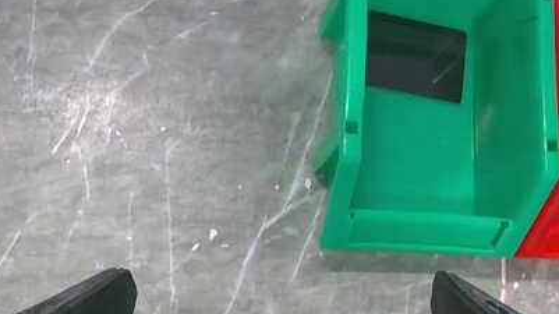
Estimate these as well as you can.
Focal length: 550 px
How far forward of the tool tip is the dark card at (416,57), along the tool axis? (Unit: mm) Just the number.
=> 241
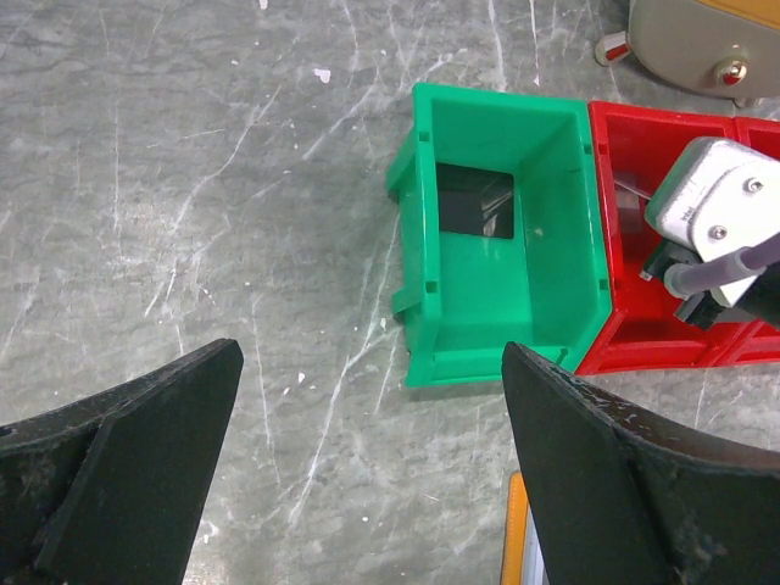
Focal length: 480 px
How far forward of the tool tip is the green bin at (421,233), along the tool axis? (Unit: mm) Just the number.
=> 121
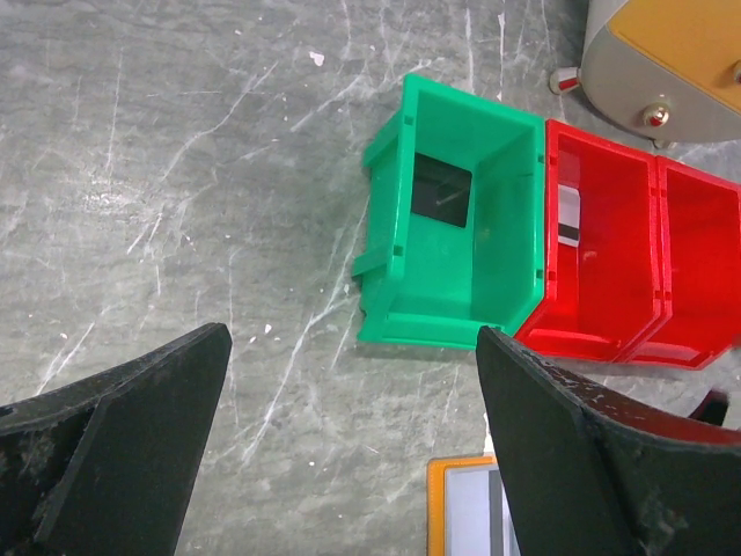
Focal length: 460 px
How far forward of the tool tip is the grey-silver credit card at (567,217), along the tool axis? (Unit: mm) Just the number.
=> 252
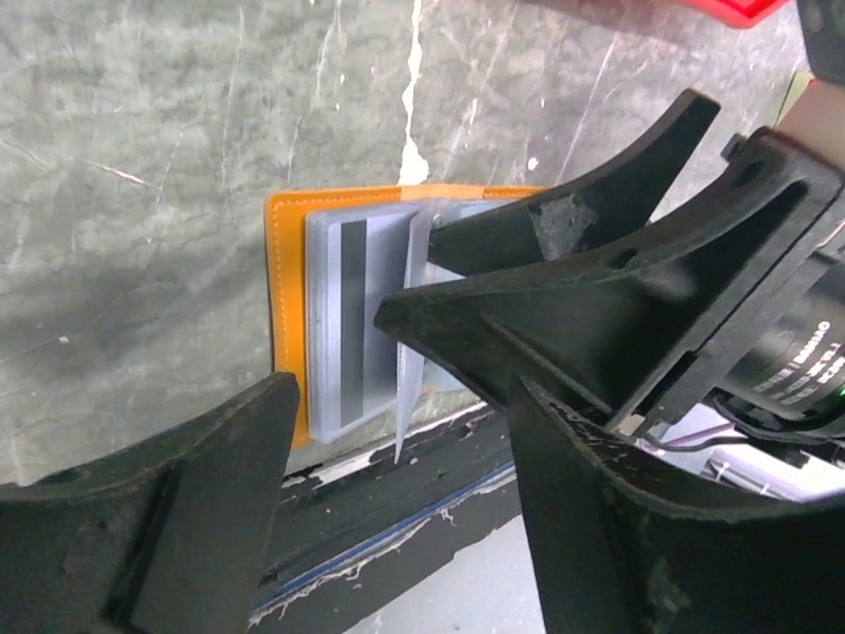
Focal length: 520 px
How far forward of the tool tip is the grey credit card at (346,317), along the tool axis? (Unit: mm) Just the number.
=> 52
